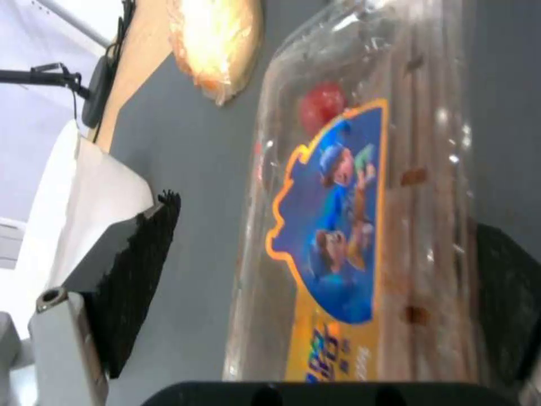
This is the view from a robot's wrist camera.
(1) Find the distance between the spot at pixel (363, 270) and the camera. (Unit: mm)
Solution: 101 millimetres.
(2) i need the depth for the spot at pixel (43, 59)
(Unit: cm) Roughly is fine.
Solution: 78 centimetres.
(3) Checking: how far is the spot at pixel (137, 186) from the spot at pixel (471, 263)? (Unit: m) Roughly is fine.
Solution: 0.31 metres.
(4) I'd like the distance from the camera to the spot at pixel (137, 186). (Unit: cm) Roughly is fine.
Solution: 31 centimetres.
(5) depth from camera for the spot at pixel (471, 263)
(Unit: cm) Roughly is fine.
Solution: 9 centimetres.
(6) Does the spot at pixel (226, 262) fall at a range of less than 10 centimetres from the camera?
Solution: No.
